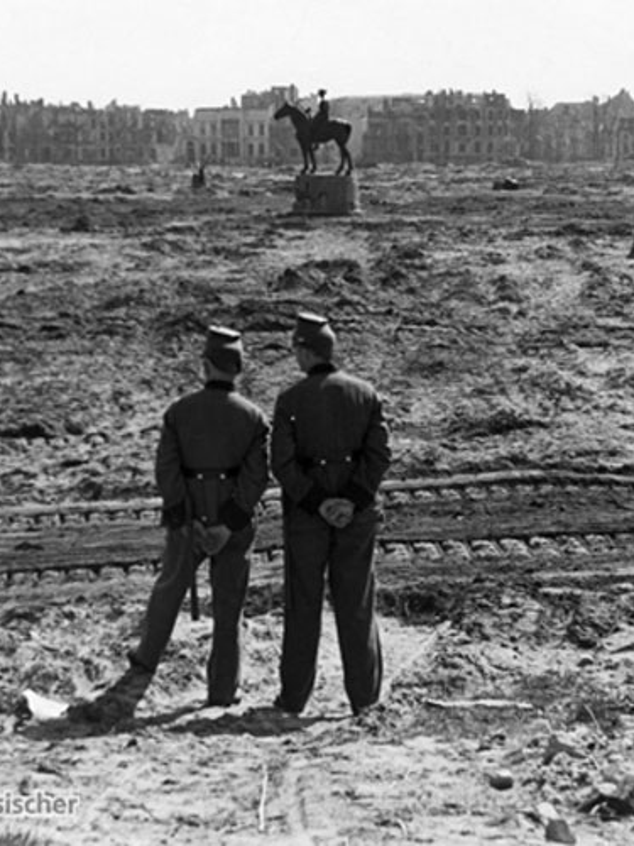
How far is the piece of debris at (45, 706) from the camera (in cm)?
680.1
